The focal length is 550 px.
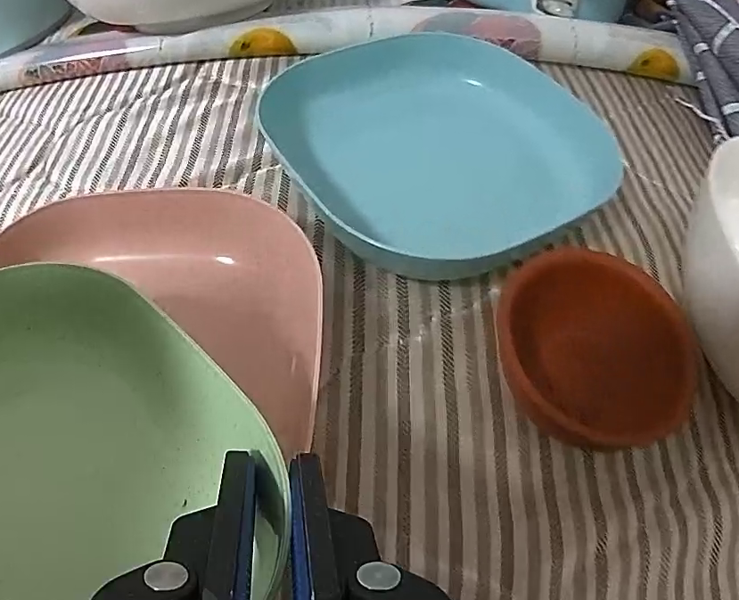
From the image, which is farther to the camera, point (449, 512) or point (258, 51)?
point (258, 51)

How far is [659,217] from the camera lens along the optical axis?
234mm

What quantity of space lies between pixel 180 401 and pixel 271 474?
0.052m

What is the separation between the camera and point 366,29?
0.287 metres

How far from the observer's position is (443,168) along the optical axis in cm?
23.9

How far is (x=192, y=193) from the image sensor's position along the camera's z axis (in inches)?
7.58

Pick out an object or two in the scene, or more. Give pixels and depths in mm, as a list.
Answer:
- green plate [12, 435]: 140 mm
- blue plate [439, 167]: 239 mm
- rolled mat [260, 39]: 287 mm
- large brown bowl [595, 346]: 184 mm
- pink plate [190, 266]: 202 mm

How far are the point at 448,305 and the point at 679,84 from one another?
0.868ft

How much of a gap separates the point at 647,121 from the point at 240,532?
1.012 ft

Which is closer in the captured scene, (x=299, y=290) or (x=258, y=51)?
(x=299, y=290)

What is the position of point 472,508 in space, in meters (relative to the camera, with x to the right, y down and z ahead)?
(0.033, 0.063, 0.158)

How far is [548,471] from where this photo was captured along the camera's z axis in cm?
16.6

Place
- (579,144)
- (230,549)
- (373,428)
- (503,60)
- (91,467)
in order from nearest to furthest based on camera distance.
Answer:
(230,549) → (91,467) → (373,428) → (579,144) → (503,60)

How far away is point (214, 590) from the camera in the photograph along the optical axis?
7.0 centimetres

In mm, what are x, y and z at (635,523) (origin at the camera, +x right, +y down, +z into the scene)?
(90, 70, 154)

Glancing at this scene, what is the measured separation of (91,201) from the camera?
193 mm

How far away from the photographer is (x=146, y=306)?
0.467ft

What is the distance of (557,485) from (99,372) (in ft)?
0.492
